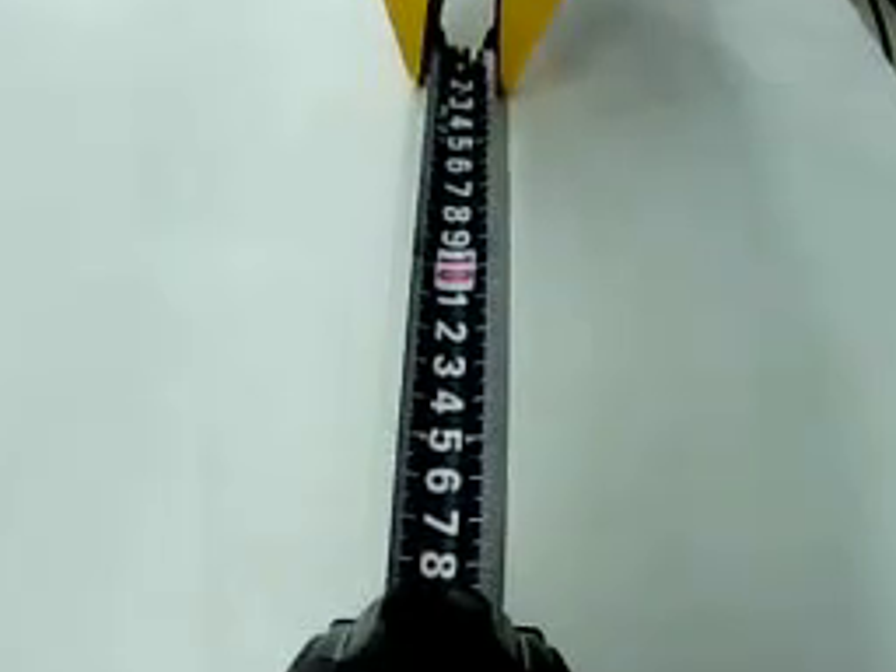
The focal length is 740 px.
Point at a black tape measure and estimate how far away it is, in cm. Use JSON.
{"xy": [449, 502], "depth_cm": 16.4}
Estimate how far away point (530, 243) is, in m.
0.207
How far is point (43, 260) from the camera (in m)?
0.203
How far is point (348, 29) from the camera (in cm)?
25.8
